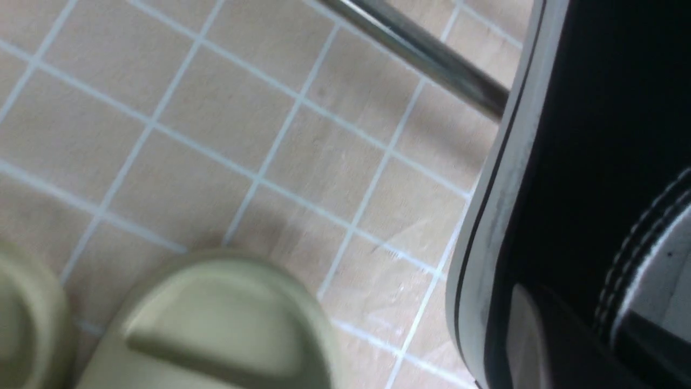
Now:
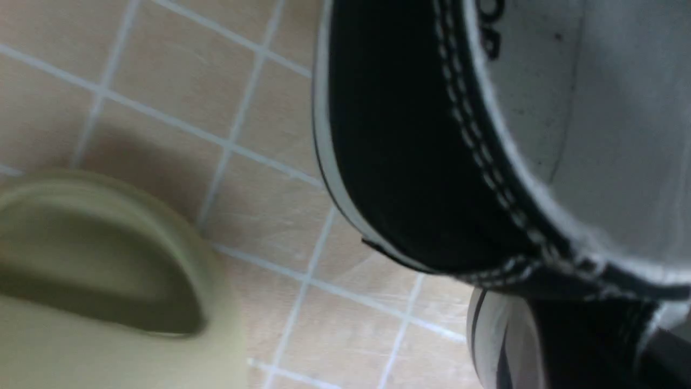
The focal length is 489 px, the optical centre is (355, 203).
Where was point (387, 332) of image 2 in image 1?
out of view
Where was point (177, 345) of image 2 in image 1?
out of view
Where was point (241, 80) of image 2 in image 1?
[368, 173]
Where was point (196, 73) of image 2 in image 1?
[333, 165]
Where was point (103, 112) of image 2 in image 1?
[254, 192]
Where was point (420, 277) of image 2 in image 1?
hidden
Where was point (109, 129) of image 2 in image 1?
[257, 207]
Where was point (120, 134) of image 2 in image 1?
[265, 212]
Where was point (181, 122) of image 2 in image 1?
[316, 205]
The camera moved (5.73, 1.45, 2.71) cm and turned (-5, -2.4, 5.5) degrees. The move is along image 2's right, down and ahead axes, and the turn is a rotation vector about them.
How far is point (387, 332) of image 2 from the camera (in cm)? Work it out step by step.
Same point in image 1: out of view, so can't triangulate
Estimated depth ~ 21.3 cm
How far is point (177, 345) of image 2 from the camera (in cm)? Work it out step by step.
Same point in image 1: out of view, so can't triangulate
Estimated depth ~ 15.6 cm
